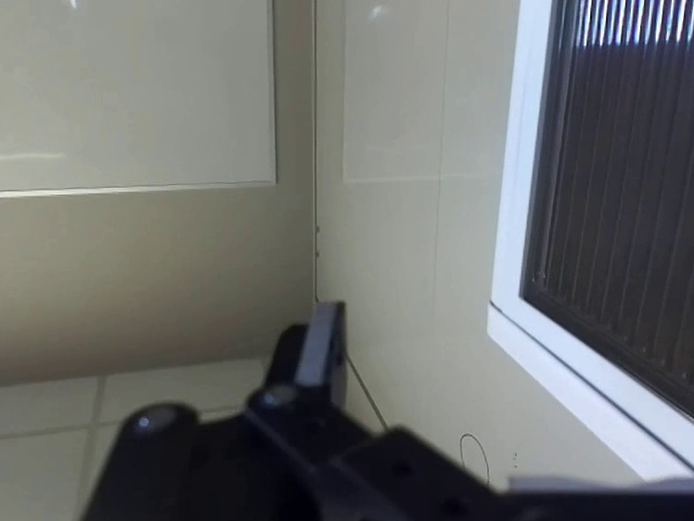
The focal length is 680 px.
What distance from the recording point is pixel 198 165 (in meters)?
2.691

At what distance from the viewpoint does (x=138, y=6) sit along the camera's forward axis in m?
2.452

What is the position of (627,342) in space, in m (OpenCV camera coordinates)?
(0.120, 0.035, 0.283)

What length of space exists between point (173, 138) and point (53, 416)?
45.49 inches

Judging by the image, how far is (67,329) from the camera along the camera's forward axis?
9.356 feet

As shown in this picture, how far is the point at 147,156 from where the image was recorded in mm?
2646

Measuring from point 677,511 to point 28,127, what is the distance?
2771 mm

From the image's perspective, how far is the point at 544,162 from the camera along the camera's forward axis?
330mm

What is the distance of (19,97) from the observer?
249.7cm

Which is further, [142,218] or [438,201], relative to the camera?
[142,218]

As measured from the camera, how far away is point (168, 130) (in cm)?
262.3

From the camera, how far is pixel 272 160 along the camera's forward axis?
8.954 feet

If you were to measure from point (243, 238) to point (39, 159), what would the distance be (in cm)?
79.5

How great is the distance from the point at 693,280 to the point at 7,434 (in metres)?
2.786

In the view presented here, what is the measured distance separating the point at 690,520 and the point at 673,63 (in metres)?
0.204

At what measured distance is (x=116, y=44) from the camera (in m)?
2.485

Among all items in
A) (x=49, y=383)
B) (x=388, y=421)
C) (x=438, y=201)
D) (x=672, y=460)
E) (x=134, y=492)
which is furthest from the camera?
(x=49, y=383)

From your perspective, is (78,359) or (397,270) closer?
(397,270)

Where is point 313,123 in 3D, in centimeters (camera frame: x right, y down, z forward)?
(-12.9, -53.9, 267.1)

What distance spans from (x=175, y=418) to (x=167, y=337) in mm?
2945

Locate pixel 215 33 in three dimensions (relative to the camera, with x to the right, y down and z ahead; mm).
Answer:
(-477, -831, 2521)

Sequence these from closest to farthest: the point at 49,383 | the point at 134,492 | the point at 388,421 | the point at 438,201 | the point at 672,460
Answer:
1. the point at 134,492
2. the point at 672,460
3. the point at 438,201
4. the point at 388,421
5. the point at 49,383

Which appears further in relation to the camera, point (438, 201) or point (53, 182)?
point (53, 182)
